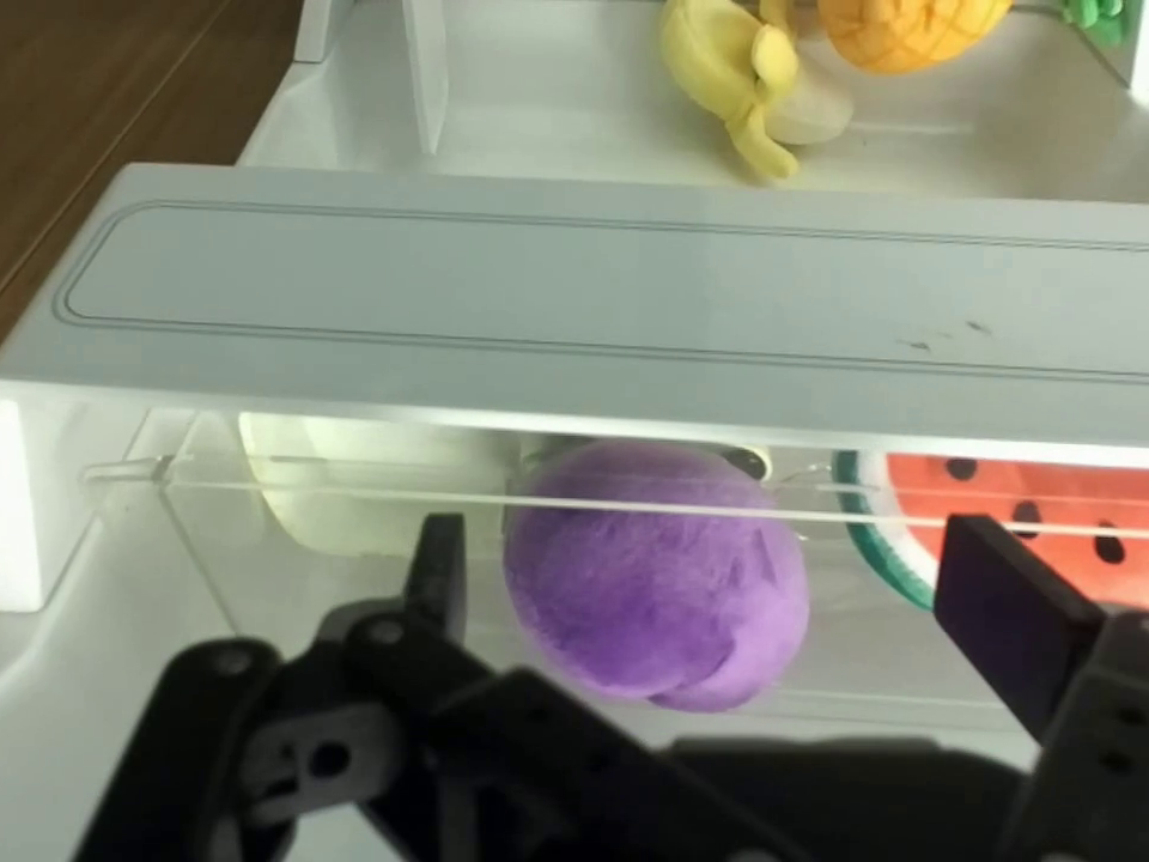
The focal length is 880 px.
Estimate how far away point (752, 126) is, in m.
0.516
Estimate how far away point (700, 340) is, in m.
0.196
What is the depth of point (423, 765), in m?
0.102
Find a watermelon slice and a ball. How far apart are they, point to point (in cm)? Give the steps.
Watermelon slice: pixel (1135, 492), depth ≈ 23.5 cm
Ball: pixel (655, 588), depth ≈ 20.4 cm
Offset across the image ≈ 13.4 cm
Depth offset = 23.5 - 20.4 = 3.1 cm
Distance = √(offset across the image² + depth offset²) = √(13.4² + 3.1²) = 13.8 cm
